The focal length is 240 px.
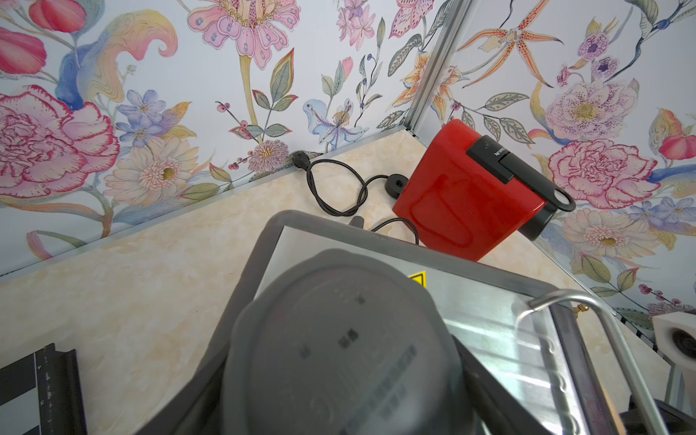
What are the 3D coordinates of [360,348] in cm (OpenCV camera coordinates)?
(0.4, 3.4, 6.4)

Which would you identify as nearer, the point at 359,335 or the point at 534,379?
the point at 359,335

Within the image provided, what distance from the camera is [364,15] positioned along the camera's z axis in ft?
1.42

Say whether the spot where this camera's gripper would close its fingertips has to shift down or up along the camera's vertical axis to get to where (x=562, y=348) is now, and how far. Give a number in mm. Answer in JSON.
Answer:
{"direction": "down", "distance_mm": 18}

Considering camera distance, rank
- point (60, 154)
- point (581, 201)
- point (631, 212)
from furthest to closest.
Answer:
point (581, 201)
point (631, 212)
point (60, 154)

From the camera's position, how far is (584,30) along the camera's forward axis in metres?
0.43

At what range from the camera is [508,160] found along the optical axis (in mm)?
360

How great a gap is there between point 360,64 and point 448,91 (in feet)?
0.97

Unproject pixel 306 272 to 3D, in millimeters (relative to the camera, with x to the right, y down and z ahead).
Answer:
(-12, 18, 78)

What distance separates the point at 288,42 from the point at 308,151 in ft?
0.75

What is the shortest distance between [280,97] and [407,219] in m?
0.33

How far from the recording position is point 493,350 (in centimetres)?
12.3

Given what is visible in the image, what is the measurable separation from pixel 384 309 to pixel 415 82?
0.72m

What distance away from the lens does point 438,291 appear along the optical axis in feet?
0.45

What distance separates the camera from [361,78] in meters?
0.53

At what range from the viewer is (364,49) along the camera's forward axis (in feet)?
1.58

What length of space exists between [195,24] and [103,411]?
436mm

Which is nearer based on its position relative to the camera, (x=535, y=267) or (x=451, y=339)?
(x=451, y=339)

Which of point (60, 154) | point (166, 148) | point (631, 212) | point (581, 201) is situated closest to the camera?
point (60, 154)

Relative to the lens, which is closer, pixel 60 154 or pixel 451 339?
pixel 451 339

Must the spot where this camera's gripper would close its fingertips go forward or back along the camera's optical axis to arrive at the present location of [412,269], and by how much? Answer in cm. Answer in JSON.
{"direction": "forward", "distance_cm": 4.6}

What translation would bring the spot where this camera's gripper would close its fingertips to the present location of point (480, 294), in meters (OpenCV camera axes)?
(0.077, -0.007, 0.043)

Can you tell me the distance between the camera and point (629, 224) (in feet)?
1.58

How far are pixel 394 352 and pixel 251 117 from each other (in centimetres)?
44.3

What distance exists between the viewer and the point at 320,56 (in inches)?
16.97

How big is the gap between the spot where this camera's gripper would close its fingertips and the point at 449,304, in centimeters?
6.9

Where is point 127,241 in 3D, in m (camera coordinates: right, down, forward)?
(-0.345, 0.045, 0.387)
